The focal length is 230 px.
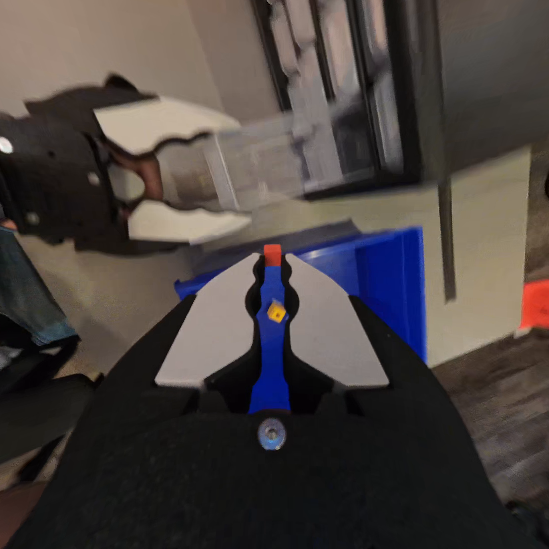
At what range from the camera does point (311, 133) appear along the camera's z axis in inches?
7.94

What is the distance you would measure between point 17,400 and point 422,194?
2.160 ft

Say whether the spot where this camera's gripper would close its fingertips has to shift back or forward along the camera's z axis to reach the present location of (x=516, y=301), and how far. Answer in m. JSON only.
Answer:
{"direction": "forward", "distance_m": 0.324}

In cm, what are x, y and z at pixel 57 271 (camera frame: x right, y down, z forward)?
(-27.4, -0.4, 29.2)

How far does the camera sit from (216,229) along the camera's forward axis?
0.597ft

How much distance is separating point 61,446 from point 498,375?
2.372m

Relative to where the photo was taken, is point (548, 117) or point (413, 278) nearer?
point (548, 117)

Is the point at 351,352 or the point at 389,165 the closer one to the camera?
the point at 351,352

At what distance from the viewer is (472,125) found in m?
0.124

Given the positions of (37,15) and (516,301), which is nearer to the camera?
(37,15)

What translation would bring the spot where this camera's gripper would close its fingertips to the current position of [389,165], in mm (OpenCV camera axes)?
(76, -61, 7)

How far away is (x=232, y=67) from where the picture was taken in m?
0.275

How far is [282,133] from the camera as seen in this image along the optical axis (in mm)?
176

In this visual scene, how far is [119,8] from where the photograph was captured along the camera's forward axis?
0.792 ft

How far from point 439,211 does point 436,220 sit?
15mm

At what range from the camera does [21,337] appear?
0.389 meters

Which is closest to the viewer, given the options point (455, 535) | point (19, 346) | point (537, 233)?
point (455, 535)

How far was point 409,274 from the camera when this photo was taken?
298mm

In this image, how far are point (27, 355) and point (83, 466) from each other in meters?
0.683

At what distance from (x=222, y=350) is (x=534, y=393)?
2.641m

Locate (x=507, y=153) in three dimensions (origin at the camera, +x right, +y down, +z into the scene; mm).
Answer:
(134, -70, 133)

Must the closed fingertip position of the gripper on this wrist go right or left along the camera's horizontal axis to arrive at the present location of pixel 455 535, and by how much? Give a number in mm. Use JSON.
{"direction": "right", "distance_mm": 30}

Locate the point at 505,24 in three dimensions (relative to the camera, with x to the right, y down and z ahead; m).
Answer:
(0.115, -0.125, 0.115)

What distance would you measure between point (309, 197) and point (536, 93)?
0.211 m

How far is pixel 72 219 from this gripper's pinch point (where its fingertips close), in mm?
131

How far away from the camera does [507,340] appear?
1.487 meters

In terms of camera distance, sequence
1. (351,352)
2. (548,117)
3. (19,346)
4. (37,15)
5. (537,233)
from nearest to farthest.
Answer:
1. (351,352)
2. (548,117)
3. (37,15)
4. (19,346)
5. (537,233)
